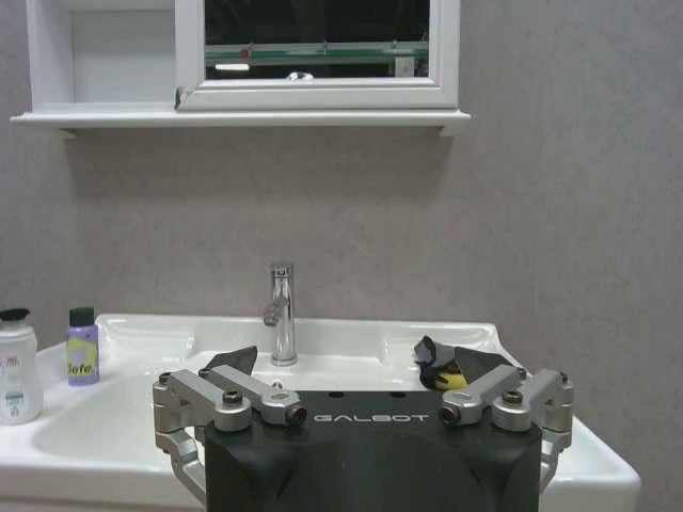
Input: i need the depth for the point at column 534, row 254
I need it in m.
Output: It's roughly 0.812 meters from the lens.
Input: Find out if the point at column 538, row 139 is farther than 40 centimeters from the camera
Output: yes
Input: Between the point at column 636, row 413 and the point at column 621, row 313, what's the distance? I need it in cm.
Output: Estimated: 20.6 centimeters.
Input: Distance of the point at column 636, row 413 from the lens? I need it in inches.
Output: Close to 32.4 inches.
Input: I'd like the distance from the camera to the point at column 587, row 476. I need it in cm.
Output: I'd estimate 37.3 centimeters.
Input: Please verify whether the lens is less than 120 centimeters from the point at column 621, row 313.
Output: yes
